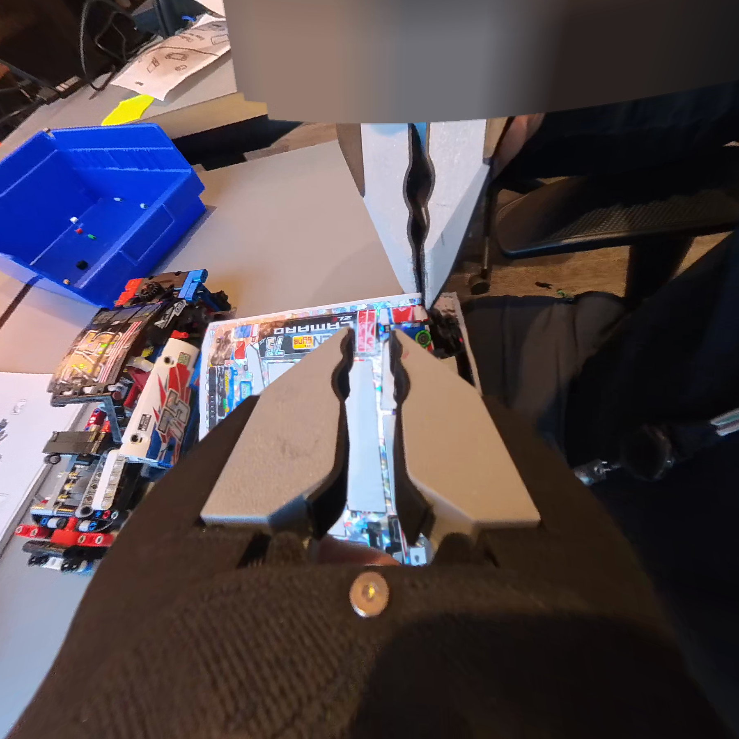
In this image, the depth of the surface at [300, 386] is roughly 3.9 in.
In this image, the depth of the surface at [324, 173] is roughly 16.7 in.
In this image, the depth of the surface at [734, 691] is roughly 6.0 in.
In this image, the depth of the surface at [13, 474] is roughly 12.2 in.
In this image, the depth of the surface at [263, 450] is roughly 3.1 in.
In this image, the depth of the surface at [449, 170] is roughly 5.5 in.
